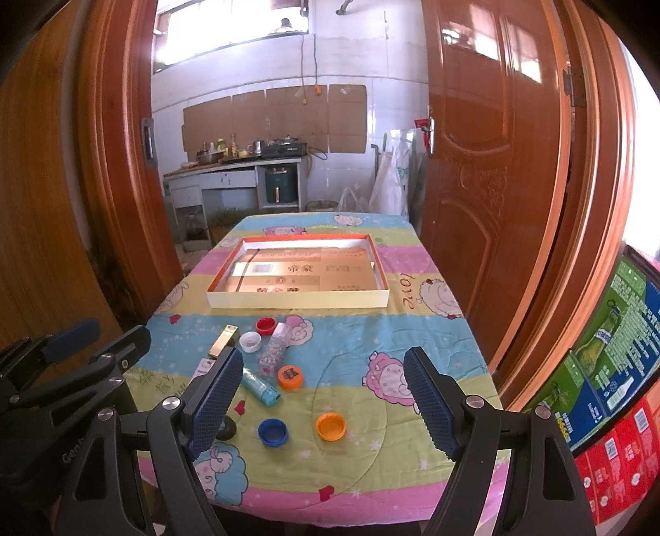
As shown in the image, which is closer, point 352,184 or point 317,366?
point 317,366

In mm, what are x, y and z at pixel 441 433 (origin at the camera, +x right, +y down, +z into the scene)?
(40, 52, 70)

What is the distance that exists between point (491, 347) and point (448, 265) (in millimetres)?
421

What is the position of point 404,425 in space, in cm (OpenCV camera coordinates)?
(8.3, 15.2, 23.0)

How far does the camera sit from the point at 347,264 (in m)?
0.50

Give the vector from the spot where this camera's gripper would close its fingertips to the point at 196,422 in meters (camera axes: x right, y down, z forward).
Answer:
(-0.042, 0.008, -0.065)

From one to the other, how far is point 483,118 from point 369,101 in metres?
1.65

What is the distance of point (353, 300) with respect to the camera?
0.39 metres

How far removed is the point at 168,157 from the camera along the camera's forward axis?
2.08m

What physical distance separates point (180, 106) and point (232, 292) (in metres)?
2.63

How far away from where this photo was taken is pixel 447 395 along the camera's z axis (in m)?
0.08

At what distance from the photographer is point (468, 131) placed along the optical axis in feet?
2.13

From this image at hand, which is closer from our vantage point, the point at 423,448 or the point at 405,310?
the point at 423,448

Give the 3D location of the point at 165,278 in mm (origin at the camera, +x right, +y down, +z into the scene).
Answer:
(-316, -7, 434)

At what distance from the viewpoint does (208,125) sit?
1.92 m

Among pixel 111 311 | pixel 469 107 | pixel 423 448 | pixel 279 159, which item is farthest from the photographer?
pixel 279 159

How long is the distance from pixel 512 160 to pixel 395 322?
53.9 centimetres

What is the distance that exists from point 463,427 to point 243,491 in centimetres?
21.9

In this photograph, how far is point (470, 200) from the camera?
0.73 m

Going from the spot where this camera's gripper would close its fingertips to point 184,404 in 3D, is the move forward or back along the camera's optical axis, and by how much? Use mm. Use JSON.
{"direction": "back", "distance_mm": 60}

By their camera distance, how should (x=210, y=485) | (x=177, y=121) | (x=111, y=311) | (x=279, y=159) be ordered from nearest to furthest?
(x=210, y=485)
(x=111, y=311)
(x=279, y=159)
(x=177, y=121)

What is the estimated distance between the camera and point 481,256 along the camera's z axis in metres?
0.69

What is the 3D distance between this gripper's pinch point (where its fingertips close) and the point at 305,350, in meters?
0.21

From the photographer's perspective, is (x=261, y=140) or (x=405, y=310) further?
(x=261, y=140)

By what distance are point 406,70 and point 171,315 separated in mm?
2477

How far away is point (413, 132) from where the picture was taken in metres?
1.88

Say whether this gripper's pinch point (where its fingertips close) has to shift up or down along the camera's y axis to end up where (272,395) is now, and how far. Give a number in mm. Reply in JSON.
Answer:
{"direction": "down", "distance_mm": 89}
